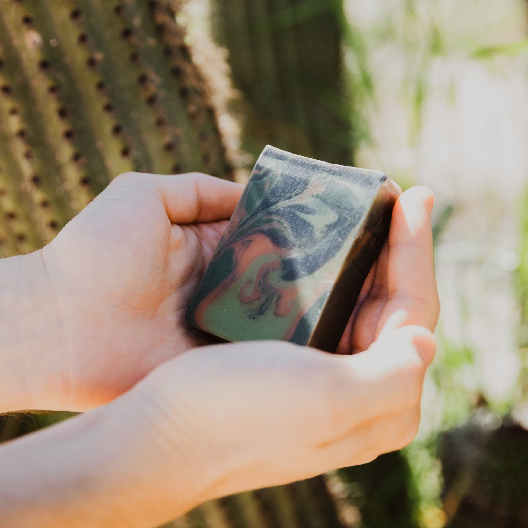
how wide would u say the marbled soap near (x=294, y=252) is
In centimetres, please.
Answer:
5.6 centimetres
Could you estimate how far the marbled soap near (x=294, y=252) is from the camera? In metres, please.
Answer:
0.260 metres
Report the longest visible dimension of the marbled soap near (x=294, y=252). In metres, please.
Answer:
0.080 metres
